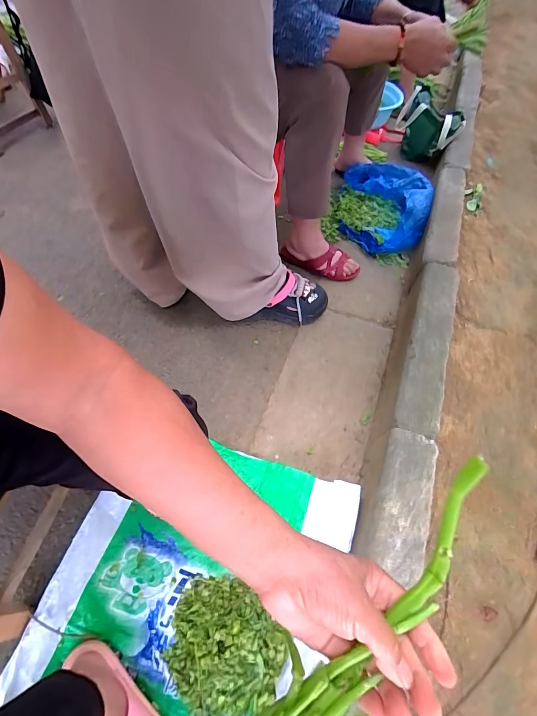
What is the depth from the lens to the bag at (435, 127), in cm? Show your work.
Edge pixels: (456, 110), (417, 163)
True size across the line of sight ≈ 24.2 cm
Apparent size = √((456 - 417)² + (163 - 110)²) = 66 px
Focal length ≈ 340 px
Depth = focal length · true size / apparent size = 340 · 24.2 / 66 = 124.7 cm
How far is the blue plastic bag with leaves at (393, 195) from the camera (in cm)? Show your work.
Edge pixels: (327, 216), (429, 215)
True size across the line of sight ≈ 33.1 cm
Apparent size = √((429 - 327)² + (216 - 215)²) = 102 px
Depth = focal length · true size / apparent size = 340 · 33.1 / 102 = 110.3 cm
